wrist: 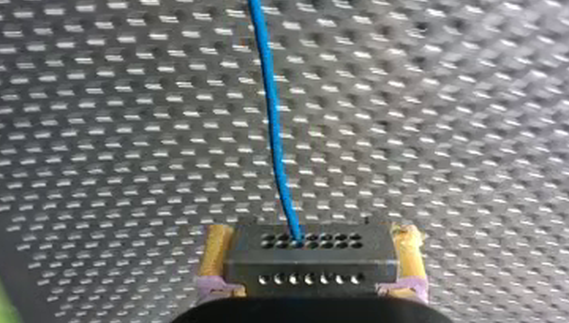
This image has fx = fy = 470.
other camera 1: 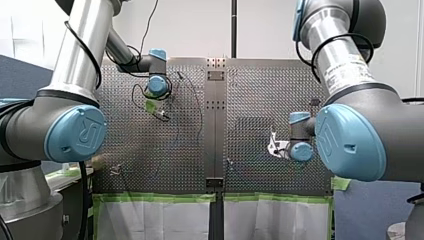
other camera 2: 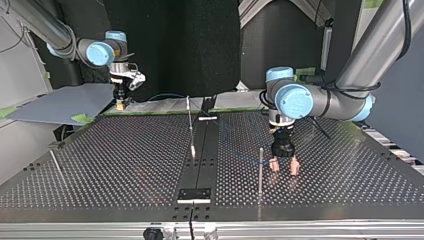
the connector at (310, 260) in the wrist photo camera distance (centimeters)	11.2
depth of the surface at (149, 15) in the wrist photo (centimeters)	28.5
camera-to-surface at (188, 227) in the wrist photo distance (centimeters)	36.5
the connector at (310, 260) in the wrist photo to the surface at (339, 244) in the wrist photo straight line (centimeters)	1.0
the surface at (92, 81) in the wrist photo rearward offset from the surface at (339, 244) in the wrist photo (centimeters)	19.3
